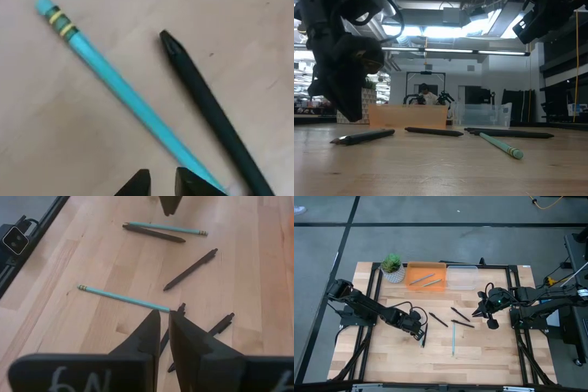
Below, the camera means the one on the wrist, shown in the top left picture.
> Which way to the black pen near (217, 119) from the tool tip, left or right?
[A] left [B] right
[B] right
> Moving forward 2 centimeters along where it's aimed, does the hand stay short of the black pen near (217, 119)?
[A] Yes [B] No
[A] Yes
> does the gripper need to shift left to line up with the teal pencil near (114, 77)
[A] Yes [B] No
[A] Yes
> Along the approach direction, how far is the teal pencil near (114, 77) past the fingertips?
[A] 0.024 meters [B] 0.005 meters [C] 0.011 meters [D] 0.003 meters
[A] 0.024 meters
